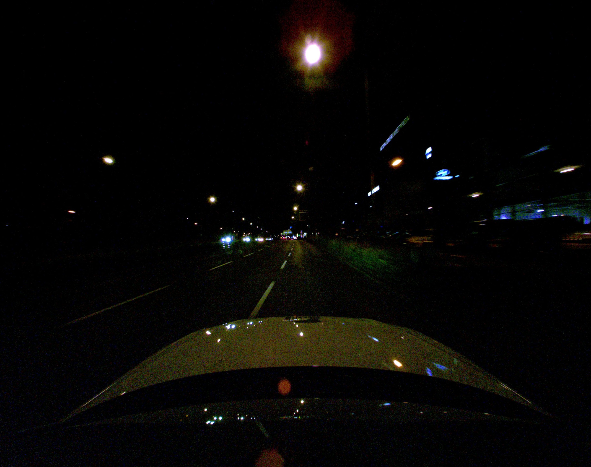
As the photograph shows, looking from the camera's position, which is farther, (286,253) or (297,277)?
(286,253)

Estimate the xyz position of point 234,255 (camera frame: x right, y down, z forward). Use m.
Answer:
(-4.95, 1.71, 16.68)

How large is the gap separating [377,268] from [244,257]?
393 inches

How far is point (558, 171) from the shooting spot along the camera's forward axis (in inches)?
572

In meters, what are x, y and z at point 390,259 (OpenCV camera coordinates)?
(3.27, 0.96, 7.97)

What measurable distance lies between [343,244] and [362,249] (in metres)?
7.01

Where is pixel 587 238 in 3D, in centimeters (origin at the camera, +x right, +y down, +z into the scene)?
(883, 19, 677)

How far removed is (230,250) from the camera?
21.9 m

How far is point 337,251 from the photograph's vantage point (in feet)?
56.3

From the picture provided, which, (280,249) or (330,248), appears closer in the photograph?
(330,248)

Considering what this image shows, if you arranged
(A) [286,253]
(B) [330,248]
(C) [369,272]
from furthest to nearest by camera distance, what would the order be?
(B) [330,248]
(A) [286,253]
(C) [369,272]

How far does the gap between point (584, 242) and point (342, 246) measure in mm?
12273

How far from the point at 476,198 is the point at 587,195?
11.8 meters

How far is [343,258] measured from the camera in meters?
13.0

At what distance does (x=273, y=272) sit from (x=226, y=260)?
538 centimetres

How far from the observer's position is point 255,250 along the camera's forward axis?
835 inches

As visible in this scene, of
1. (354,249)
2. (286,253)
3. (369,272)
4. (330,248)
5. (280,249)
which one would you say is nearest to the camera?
(369,272)

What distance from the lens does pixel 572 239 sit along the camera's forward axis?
23.3 ft

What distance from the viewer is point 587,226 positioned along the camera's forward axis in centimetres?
773

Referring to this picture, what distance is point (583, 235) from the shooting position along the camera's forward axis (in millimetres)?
6897

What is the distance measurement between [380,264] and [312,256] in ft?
25.1

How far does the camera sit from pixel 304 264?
11022mm
